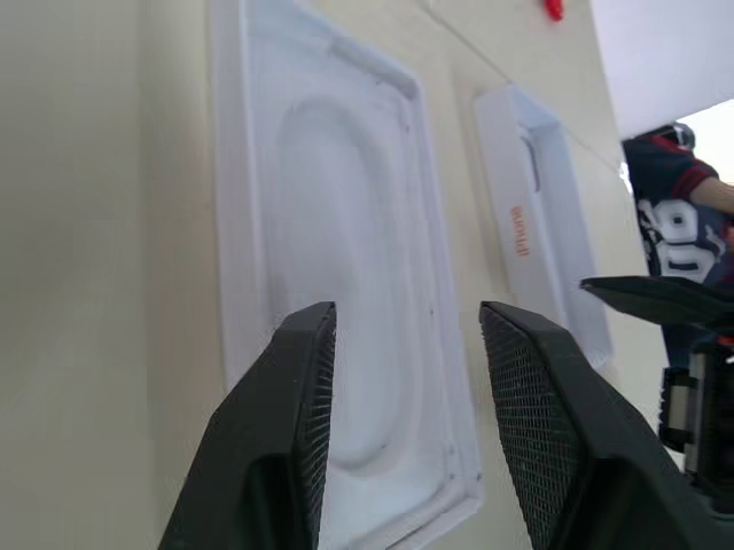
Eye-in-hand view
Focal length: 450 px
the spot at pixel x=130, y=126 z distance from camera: 122 millimetres
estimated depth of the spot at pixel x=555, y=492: 65 millimetres
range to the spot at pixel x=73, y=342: 102 millimetres
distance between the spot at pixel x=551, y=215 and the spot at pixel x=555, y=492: 308 millimetres
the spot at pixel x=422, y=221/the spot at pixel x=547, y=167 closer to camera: the spot at pixel x=422, y=221
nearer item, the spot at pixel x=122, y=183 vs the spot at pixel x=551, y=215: the spot at pixel x=122, y=183
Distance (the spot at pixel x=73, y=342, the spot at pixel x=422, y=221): 151 millimetres
